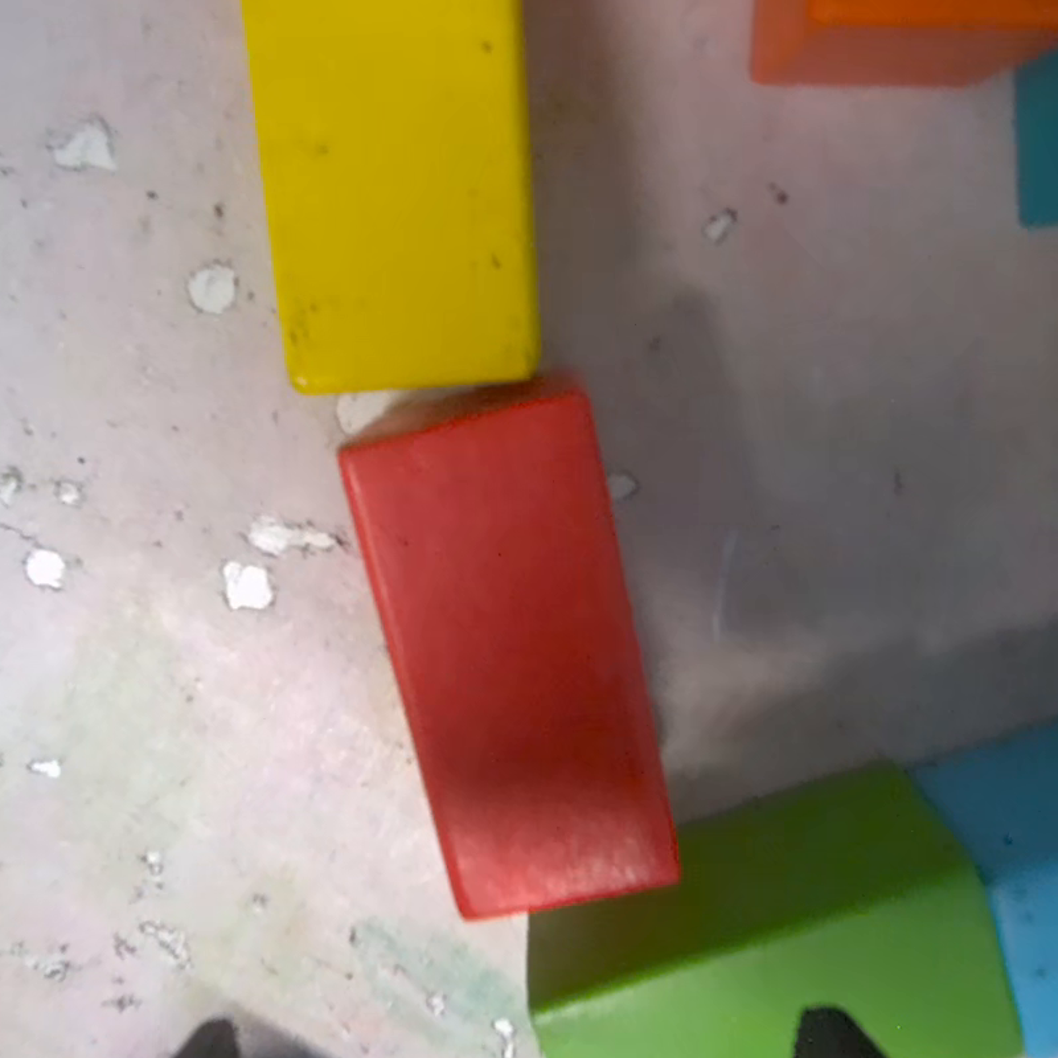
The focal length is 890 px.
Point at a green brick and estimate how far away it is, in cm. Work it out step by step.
Pixel: (827, 902)
Opposite edges: (537, 1032), (986, 898)
Span in pixels = √((986 − 537)² + (1032 − 898)²) = 469 px
True span ≈ 6.0 cm
Distance = focal length × true span / span in pixels = 890 × 6.0 / 469 = 11.4 cm
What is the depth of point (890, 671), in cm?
13.6
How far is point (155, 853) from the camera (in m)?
0.147
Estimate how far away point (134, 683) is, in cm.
14.0
